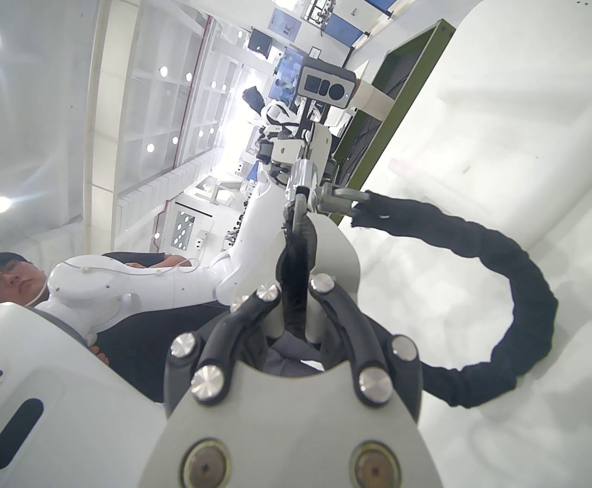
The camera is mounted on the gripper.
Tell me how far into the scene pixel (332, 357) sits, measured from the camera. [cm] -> 7.6 cm
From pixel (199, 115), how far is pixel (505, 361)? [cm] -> 808.4 cm
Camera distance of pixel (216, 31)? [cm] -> 560.1 cm
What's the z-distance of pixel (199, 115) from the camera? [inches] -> 260.3 in
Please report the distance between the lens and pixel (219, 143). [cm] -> 706.7 cm
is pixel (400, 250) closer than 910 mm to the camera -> Yes
